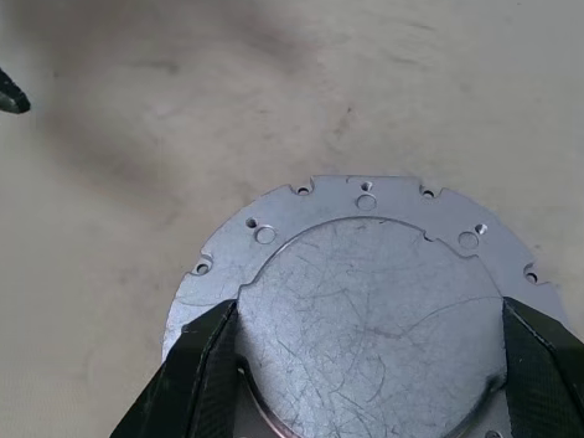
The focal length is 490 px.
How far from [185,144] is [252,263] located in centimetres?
9.2

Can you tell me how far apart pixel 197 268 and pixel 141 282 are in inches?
2.28

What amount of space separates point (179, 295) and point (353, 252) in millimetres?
39

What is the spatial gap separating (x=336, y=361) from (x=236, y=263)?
31 millimetres

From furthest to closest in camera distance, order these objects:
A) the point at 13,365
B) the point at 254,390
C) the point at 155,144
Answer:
1. the point at 155,144
2. the point at 13,365
3. the point at 254,390

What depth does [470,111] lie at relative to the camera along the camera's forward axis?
0.619 feet

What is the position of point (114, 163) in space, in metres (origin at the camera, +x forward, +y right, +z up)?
(0.183, -0.064, 0.020)

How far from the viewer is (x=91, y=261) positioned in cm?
16.3

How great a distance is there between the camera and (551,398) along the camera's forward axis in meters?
0.074

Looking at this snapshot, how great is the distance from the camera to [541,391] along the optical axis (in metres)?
0.077

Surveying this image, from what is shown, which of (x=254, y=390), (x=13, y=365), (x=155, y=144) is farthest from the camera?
(x=155, y=144)

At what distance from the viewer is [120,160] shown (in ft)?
0.601

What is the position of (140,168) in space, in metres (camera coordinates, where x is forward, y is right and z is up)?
(0.182, -0.055, 0.018)

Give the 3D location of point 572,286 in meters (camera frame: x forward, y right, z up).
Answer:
(0.152, 0.090, -0.021)

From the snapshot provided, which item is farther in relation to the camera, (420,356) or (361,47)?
(361,47)

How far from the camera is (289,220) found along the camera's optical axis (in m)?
0.113

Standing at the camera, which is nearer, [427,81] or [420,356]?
[420,356]

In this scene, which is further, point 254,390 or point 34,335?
point 34,335

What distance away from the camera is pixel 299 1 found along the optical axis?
22.2 cm

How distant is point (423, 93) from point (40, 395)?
6.63 inches

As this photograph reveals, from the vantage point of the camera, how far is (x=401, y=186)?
0.376 ft

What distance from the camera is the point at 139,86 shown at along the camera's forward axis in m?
0.199

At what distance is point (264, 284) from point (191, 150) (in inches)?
3.70
